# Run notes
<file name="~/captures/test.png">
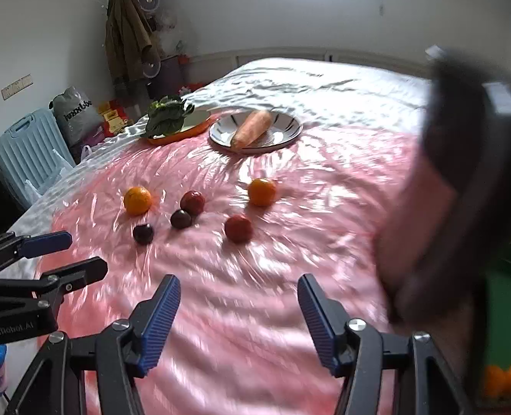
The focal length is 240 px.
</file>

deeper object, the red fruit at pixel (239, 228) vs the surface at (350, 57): the surface at (350, 57)
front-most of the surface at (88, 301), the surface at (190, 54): the surface at (88, 301)
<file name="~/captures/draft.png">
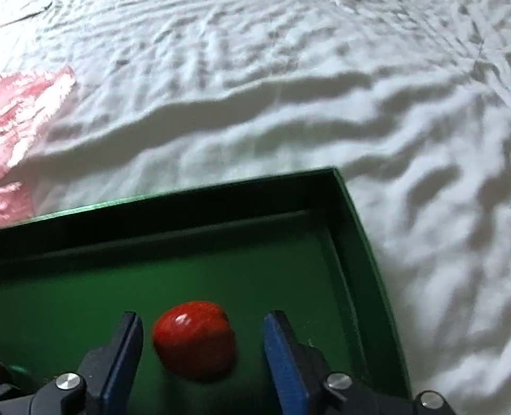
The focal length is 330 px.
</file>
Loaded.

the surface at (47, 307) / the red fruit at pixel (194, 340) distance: 3.7 inches
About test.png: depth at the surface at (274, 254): 9.6 inches
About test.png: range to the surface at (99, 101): 55.6 inches
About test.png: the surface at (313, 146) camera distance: 15.6 inches
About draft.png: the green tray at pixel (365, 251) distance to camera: 5.3 inches
